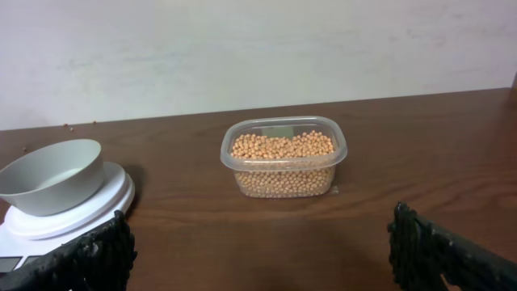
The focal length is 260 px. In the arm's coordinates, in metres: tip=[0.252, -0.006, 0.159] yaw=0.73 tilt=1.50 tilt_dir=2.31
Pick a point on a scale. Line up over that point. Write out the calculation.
Scale: at (33, 234)
Spot straight below the gripper: below the picture
Gap right in the picture ~ -0.266 m
Gap up in the picture ~ 0.139 m
Picture right, in the arm's axes = (cos(yaw), sin(yaw)) = (cos(0.73), sin(0.73)) = (0.745, 0.667)
Picture up, in the arm's axes = (-sin(yaw), cos(yaw)) = (-0.667, 0.745)
Move = gap right * picture right + gap up * picture up = -0.266 * (0.745, 0.667) + 0.139 * (-0.667, 0.745) = (-0.291, -0.074) m
Target = tip + move = (0.252, -0.006) + (-0.291, -0.074) = (-0.039, -0.080) m
Distance to move = sqrt((-0.291)**2 + (-0.074)**2) = 0.300 m
Already lined up (within 0.02 m)? 0.300 >= 0.02, so no
